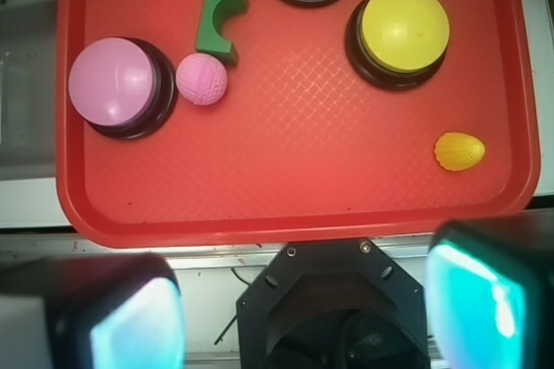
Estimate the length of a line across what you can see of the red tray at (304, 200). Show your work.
Physical span ≈ 40.8 cm
Opposite edges: (58, 77), (530, 77)
Span in pixels = 530 - 58 = 472 px
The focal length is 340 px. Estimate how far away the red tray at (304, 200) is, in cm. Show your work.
Distance = focal length * physical span / span in pixels = 340 * 40.8 / 472 = 29.4 cm
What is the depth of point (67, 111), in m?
0.27
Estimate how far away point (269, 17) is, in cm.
29.3
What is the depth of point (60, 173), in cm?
26.4
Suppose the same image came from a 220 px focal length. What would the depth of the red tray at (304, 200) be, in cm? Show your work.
Distance = focal length * physical span / span in pixels = 220 * 40.8 / 472 = 19.0 cm
